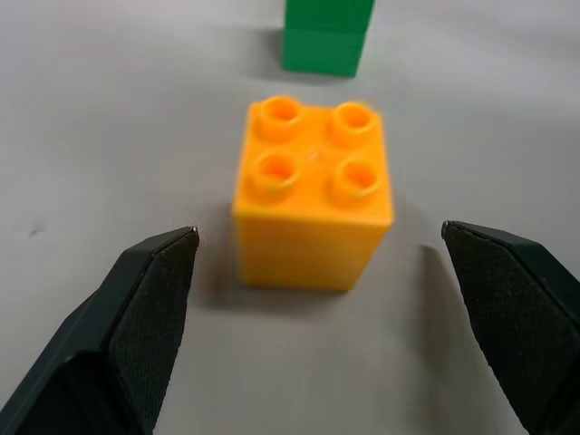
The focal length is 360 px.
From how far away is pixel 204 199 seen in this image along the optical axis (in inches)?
4.32

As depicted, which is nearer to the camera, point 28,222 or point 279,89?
point 28,222

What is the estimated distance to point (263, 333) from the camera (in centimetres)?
9.0

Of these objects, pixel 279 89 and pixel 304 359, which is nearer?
pixel 304 359

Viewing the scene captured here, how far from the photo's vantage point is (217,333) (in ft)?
0.29

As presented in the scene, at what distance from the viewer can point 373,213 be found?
72mm

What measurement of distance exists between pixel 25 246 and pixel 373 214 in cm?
9.6

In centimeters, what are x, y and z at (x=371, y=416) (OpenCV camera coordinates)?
(1.9, 4.6, 8.2)

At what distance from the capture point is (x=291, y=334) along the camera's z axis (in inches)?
3.57

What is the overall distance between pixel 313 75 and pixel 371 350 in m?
0.11

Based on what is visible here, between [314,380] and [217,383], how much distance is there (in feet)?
0.07

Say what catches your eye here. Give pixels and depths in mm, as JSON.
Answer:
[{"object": "yellow-orange cube", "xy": [314, 204], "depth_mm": 72}]

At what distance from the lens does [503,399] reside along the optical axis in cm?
8.6

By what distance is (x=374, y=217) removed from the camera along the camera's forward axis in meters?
0.07

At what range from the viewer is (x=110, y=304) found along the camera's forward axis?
0.06 meters

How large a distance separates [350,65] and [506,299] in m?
0.10

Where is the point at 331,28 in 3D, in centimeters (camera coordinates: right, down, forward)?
(1.4, -6.7, 12.5)

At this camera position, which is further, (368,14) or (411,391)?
(368,14)
